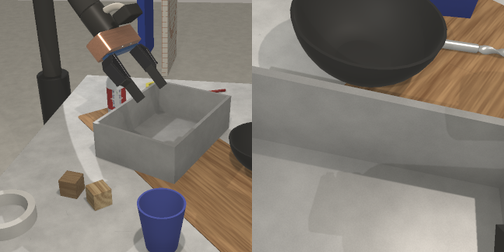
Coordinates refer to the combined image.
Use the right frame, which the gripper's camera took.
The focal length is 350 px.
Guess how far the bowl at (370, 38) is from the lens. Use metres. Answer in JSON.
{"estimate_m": 0.384}
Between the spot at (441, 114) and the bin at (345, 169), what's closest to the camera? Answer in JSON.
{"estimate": "spot at (441, 114)"}
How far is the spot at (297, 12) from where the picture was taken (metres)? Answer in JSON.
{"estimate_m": 0.324}
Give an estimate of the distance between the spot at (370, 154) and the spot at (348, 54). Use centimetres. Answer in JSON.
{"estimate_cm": 13.1}
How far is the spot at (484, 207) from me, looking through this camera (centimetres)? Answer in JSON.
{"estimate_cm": 27.7}
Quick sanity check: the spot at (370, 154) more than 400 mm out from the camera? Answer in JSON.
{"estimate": false}
